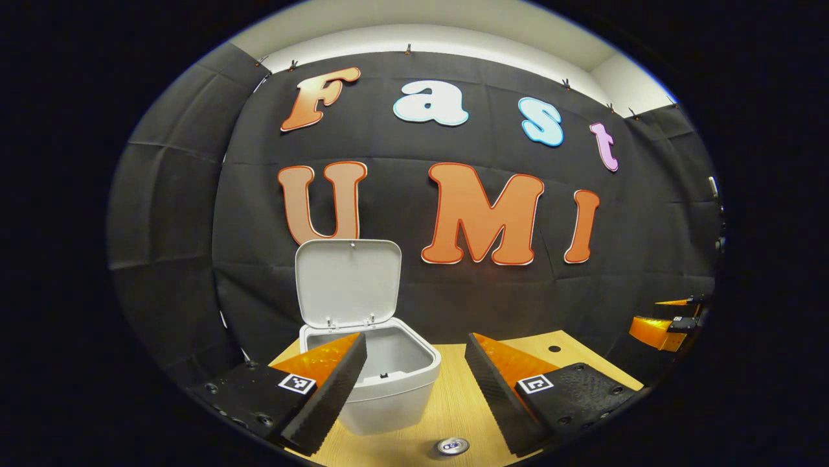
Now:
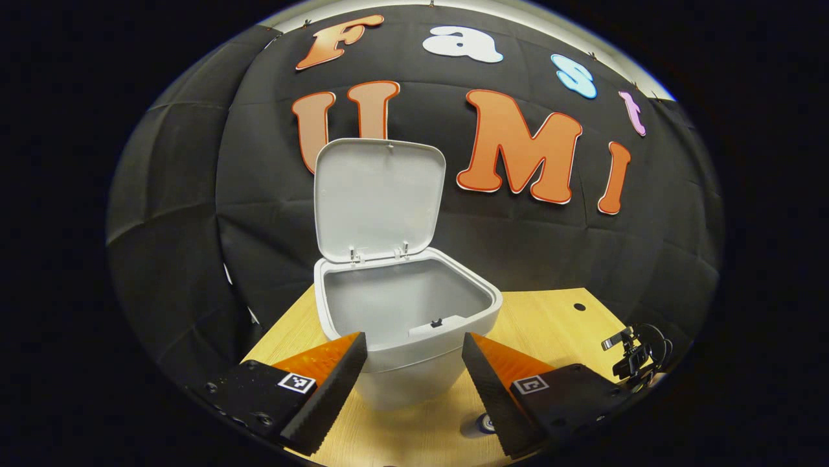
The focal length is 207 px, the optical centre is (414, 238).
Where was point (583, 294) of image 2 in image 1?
[560, 336]
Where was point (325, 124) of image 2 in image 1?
[306, 200]
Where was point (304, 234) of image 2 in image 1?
[291, 296]
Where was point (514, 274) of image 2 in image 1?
[485, 329]
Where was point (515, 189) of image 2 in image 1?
[477, 259]
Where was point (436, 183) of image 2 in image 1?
[394, 269]
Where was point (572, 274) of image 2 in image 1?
[545, 320]
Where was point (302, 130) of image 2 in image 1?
[287, 202]
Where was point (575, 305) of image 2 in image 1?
[550, 347]
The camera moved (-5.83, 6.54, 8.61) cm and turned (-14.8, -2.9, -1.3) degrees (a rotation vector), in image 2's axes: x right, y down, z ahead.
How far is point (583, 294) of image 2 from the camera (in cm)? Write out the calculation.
Same point in image 1: (560, 336)
Lens distortion: too large to triangulate
Estimated depth ≈ 66.5 cm
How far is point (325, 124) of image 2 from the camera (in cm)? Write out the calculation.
Same point in image 1: (306, 200)
Lens distortion: too large to triangulate
Estimated depth ≈ 45.6 cm
